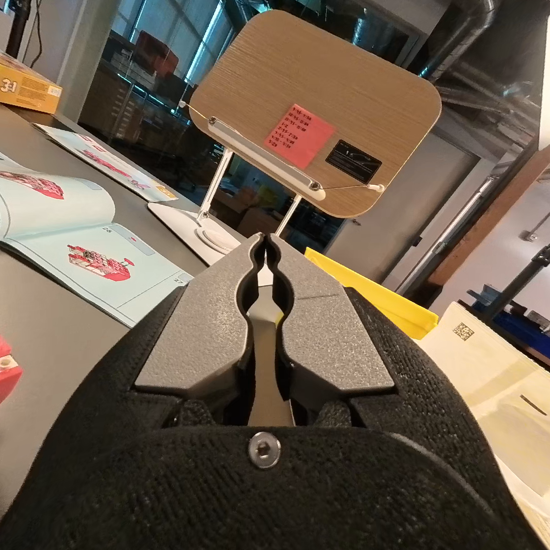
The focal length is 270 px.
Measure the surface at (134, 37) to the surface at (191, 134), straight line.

About 148.0 cm apart.

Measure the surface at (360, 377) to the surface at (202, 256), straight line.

About 33.8 cm apart.

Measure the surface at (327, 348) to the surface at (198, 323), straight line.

About 3.8 cm apart.

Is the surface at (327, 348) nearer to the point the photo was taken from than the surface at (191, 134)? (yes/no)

yes

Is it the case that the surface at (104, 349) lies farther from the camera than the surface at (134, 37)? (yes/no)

no

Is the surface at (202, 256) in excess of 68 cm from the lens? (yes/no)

no

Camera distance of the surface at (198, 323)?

Its depth is about 8.2 cm.

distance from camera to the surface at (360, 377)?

The depth is 6.9 cm.

